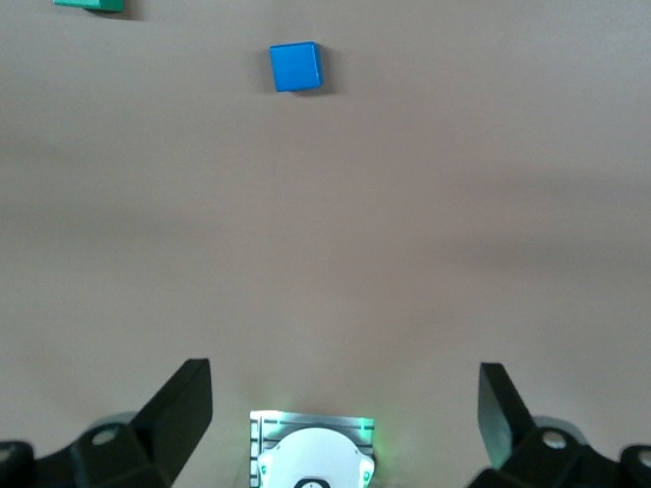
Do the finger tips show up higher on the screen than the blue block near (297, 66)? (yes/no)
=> No.
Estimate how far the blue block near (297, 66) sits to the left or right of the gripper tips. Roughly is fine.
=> About 3 inches left.
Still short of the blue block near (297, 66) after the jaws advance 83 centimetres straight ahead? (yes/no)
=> no
